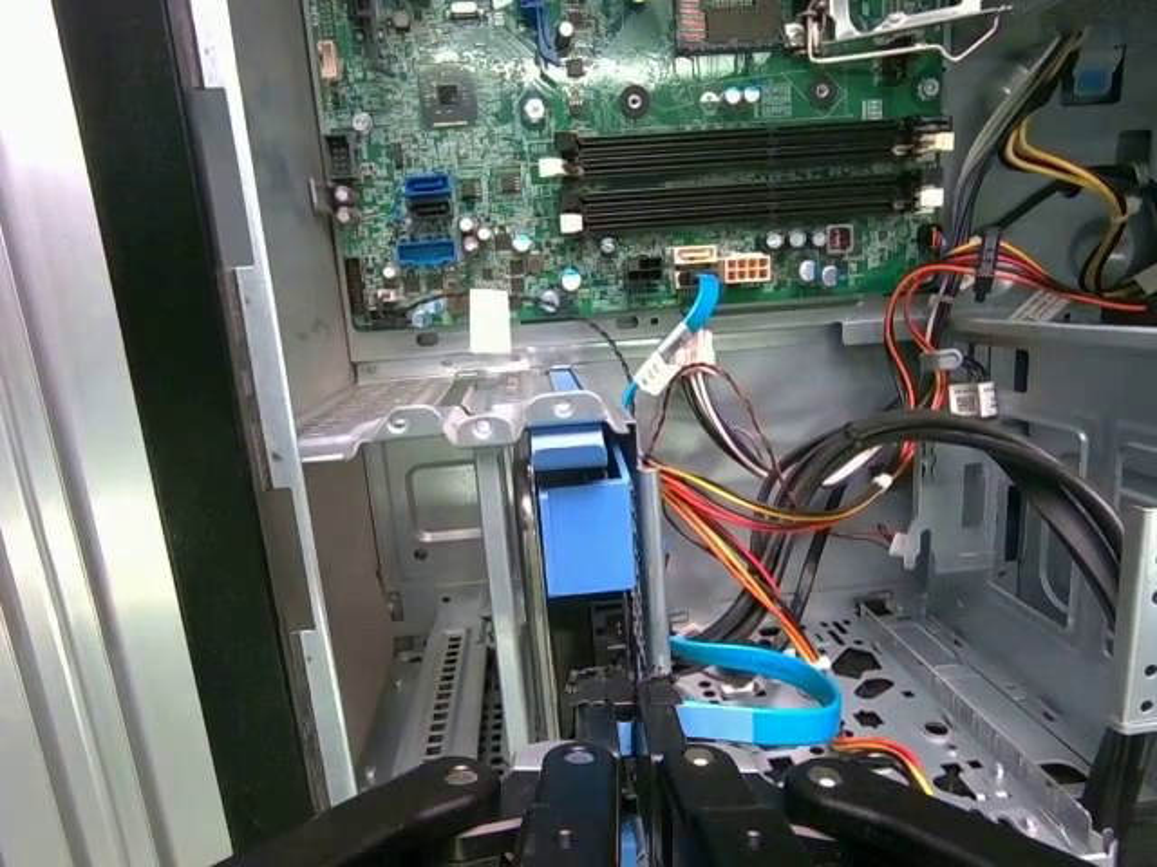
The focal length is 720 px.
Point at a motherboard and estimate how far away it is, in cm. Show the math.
Location: (568, 154)
Endpoints: (325, 165), (949, 144)
Apparent span = √((949 - 325)² + (165 - 144)²) = 624 px
Physical span ≈ 23.8 cm
Depth = focal length · physical span / apparent span = 720 · 23.8 / 624 = 27.5 cm
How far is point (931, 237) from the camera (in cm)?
28.8
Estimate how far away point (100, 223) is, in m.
0.128
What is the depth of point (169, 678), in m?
0.332
